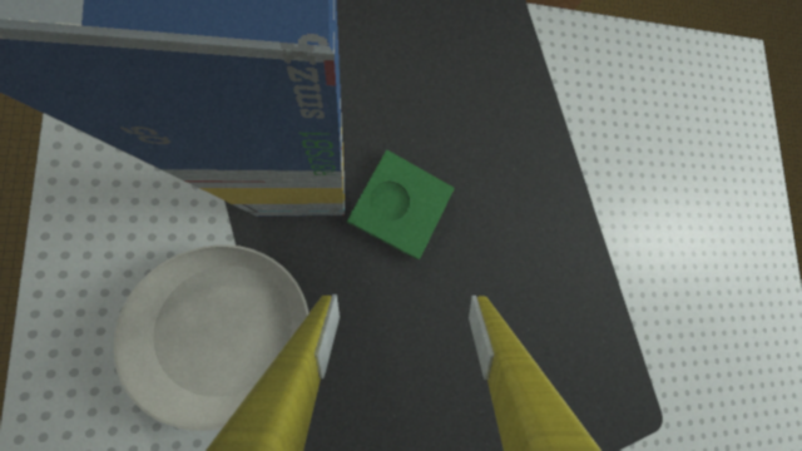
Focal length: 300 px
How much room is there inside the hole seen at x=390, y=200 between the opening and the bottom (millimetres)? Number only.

4

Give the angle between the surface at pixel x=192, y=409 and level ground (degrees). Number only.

39

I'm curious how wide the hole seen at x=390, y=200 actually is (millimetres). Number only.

33

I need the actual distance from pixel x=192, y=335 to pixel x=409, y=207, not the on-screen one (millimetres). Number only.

183

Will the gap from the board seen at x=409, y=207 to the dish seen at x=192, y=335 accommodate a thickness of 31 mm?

Yes.

